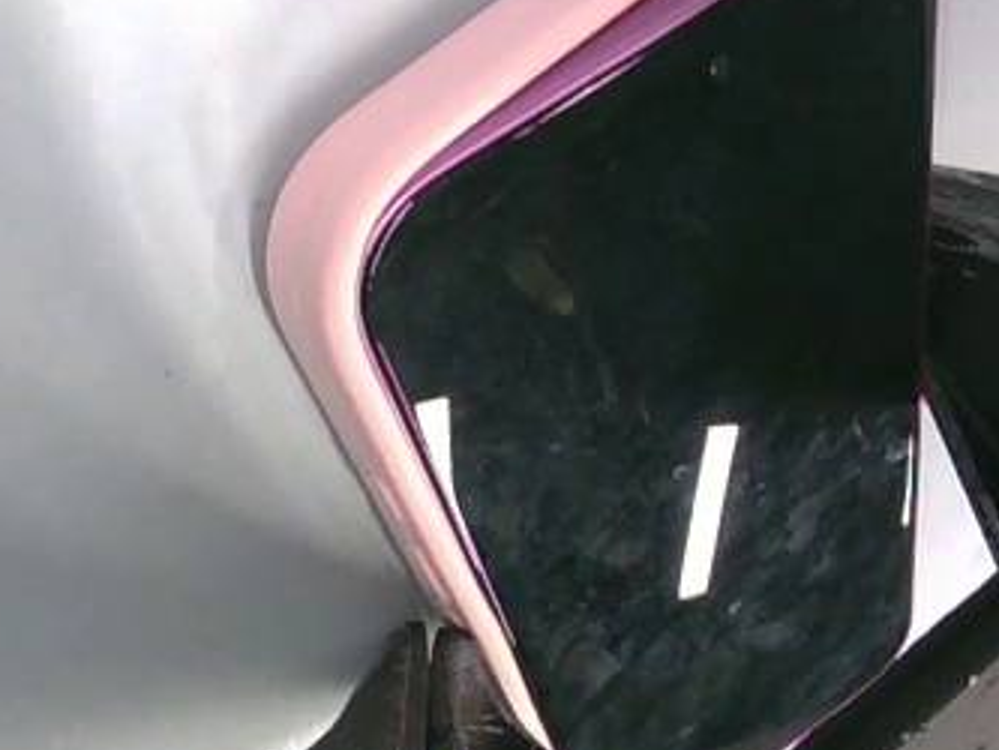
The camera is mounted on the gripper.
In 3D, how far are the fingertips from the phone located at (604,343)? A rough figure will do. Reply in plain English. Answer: Measured at the fingertips, my distance to the phone located at (604,343) is 0.05 m.
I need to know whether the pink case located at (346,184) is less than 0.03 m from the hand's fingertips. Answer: Nope.
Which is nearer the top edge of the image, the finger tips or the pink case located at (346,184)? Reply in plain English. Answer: The pink case located at (346,184) is nearer the top of the image than the finger tips.
